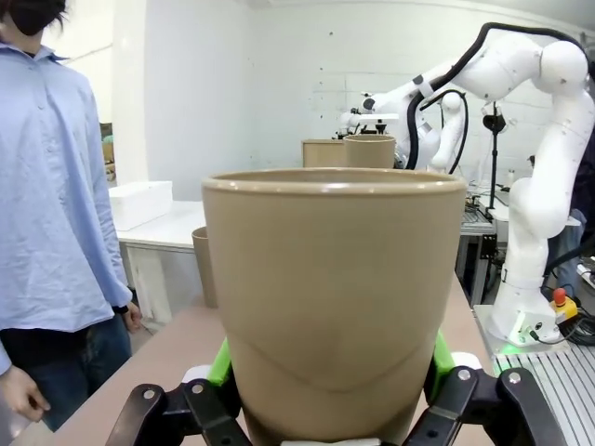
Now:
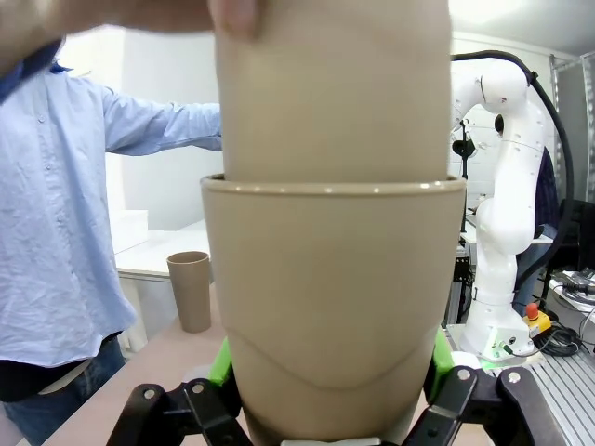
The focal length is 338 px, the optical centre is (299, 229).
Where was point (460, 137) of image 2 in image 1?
[491, 112]
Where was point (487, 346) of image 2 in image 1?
[514, 330]
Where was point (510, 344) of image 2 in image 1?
[537, 329]
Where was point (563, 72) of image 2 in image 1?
[593, 51]
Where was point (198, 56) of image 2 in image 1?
[222, 26]
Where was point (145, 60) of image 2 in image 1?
[168, 31]
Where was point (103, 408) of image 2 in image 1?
[123, 388]
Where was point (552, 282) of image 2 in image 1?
[580, 267]
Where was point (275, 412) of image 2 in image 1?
on the gripper
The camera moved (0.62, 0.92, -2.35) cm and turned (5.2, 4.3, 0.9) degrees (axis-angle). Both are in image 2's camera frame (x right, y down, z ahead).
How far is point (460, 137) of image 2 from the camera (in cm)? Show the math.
Same point in image 1: (491, 112)
Lens distortion: too large to triangulate
Depth by eye ≈ 194.9 cm
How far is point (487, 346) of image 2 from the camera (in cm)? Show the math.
Same point in image 1: (514, 330)
Lens distortion: too large to triangulate
Depth by eye ≈ 71.3 cm
